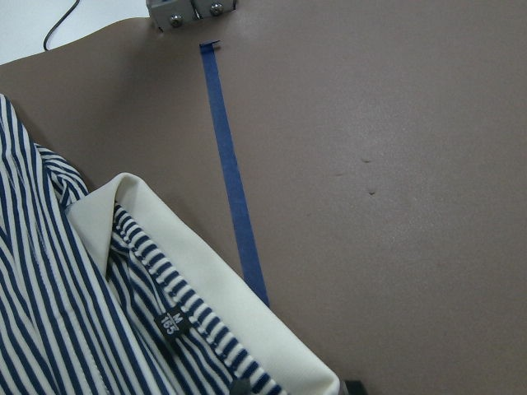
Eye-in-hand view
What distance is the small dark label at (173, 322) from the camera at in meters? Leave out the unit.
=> 0.182
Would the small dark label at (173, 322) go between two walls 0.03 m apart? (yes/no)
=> Yes
